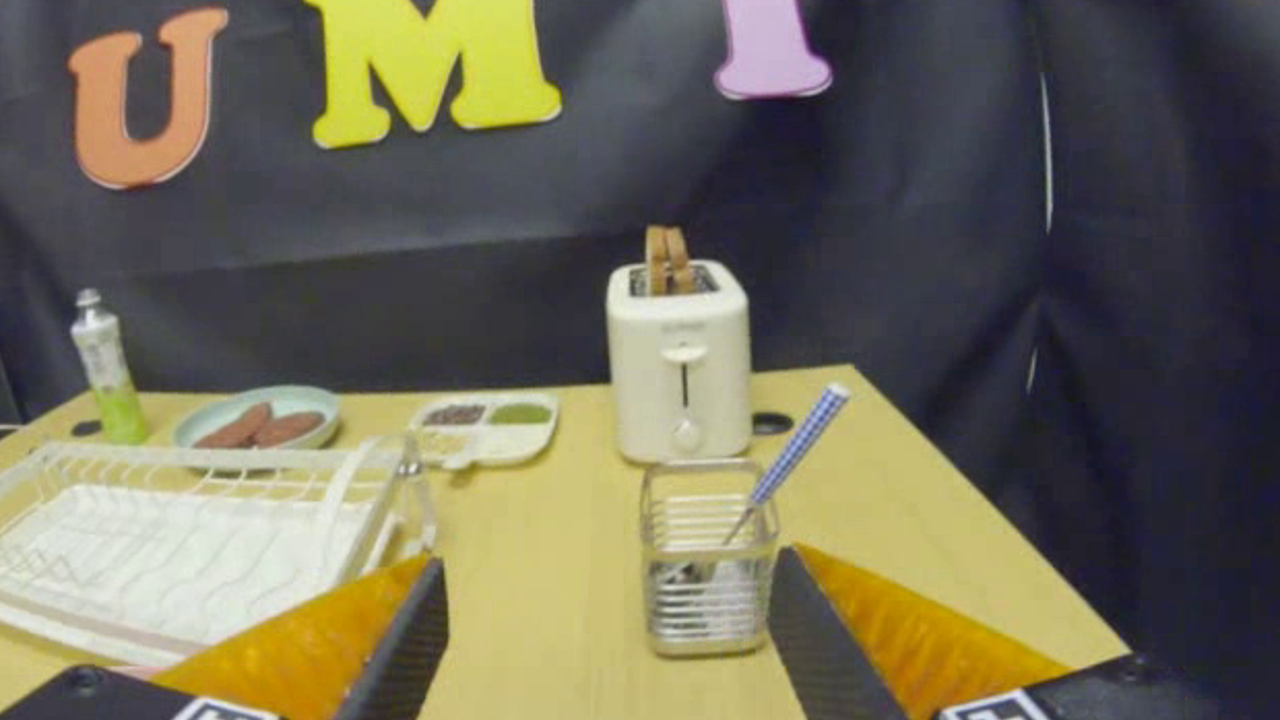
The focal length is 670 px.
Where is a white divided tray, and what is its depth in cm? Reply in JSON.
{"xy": [484, 426], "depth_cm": 67.9}
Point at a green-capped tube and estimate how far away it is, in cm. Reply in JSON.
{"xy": [104, 366], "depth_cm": 60.2}
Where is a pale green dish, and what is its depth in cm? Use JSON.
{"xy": [259, 419], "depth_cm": 69.6}
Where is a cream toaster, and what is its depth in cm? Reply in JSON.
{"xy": [680, 357], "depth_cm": 54.9}
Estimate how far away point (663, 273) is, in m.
0.63
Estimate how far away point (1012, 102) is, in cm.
81.0
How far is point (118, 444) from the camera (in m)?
0.63
